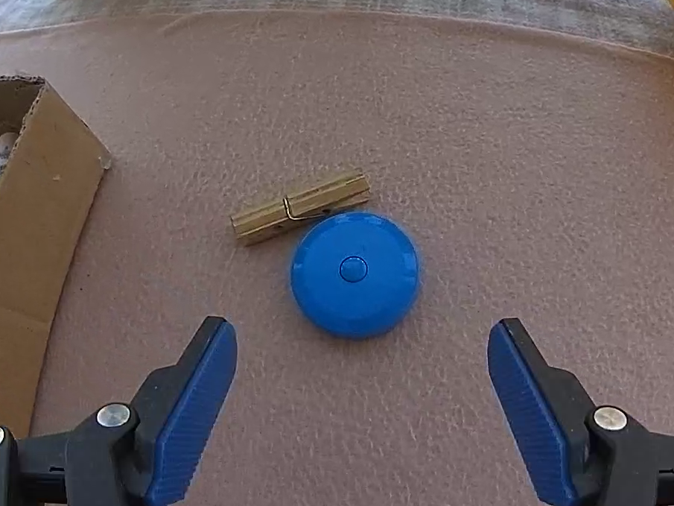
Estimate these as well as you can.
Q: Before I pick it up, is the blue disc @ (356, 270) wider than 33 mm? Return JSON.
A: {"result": true}
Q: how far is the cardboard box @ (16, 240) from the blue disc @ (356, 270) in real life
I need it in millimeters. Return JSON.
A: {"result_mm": 145}
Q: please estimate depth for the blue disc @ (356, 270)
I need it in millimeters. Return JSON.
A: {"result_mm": 172}
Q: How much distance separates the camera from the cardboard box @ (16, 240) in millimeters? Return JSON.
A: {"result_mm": 155}
